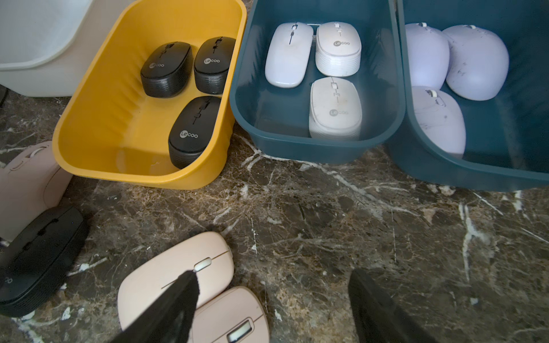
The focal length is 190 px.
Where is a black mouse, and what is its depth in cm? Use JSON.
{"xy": [193, 126], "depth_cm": 21.7}
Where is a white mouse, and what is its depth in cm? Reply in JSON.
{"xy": [288, 53], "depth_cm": 25.6}
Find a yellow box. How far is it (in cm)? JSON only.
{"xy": [115, 124], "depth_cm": 24.1}
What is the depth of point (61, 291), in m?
0.197
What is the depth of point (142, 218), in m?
0.219
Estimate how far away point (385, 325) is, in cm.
6.6
